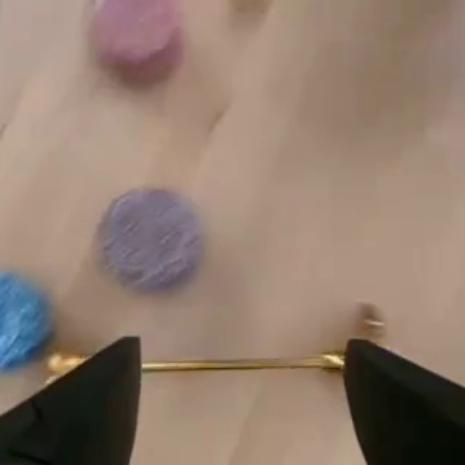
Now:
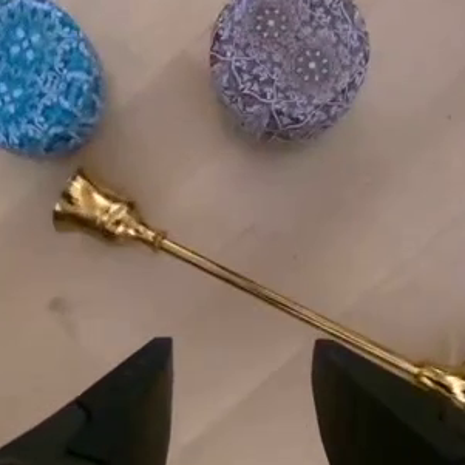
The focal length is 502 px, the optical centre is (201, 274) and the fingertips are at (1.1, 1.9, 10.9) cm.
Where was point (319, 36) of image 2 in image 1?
[160, 221]
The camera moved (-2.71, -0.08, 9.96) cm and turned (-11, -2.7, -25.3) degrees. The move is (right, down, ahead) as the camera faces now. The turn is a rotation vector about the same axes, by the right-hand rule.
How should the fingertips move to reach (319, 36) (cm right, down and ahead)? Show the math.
In image 1: (160, 221)
Lens distortion: small
Without the rotation = (160, 221) rotated by (11, 2.7, 25.3) degrees = (231, 116)
Disparity in x = 231 - 319 = -88 px
Pixels from centre = 231 - 201 = 30 px
Depth = (focal length · move right - pixels from centre · move ahead) / disparity = (502 · (-2.71) - 30 · 9.96) / (-88) = (-1360.42 - 298.8) / (-88) = -1659.22 / (-88) = 18.9 cm
Right of the camera = (x - centre x) · depth / focal length = (319 - 201) · 18.9 / 502 = 4.4 cm
Down from the camera = (y - centre y) · depth / focal length = (36 - 274) · 18.9 / 502 = -9.0 cm
From the fingertips = (right, down, depth) - fingertips = (4.4, -9.0, 18.9) - (1.1, 1.9, 10.9) = (3.3, -10.9, 8.0) cm
Is that point where the fingertips would close? no
